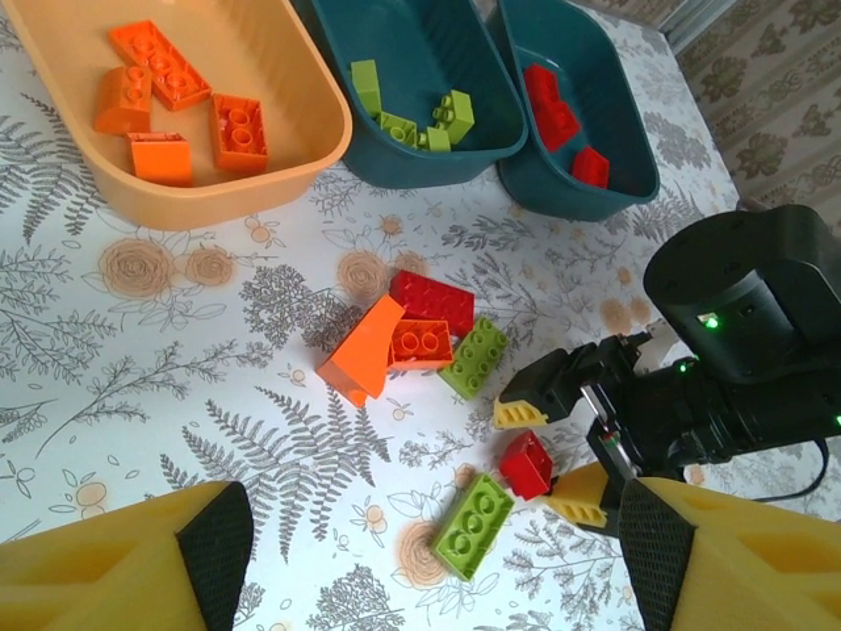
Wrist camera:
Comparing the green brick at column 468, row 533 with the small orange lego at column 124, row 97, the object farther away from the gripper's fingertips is the small orange lego.
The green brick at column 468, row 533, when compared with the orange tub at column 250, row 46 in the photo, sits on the right.
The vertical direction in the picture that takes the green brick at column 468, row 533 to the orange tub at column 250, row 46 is up.
